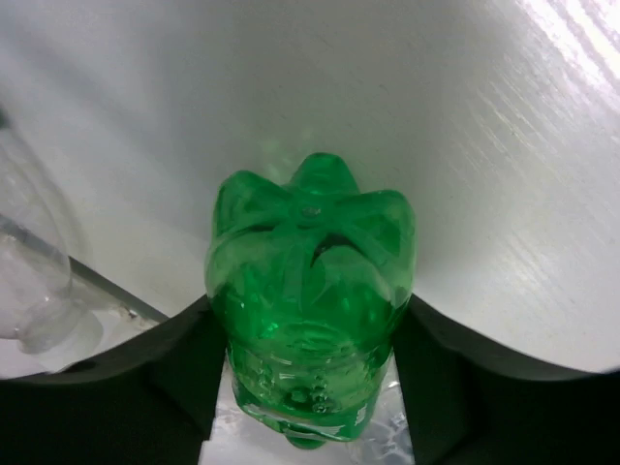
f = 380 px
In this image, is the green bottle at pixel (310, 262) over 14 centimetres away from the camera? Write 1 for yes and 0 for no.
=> 0
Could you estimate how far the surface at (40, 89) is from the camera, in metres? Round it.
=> The camera is 0.13 metres from the surface at (40, 89).
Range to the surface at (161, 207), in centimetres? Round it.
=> Depth: 16 centimetres.
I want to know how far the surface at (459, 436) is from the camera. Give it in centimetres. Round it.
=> 8 centimetres or so.
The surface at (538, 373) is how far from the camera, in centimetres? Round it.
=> Roughly 6 centimetres from the viewpoint.
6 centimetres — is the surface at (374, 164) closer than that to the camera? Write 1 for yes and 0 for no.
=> 0
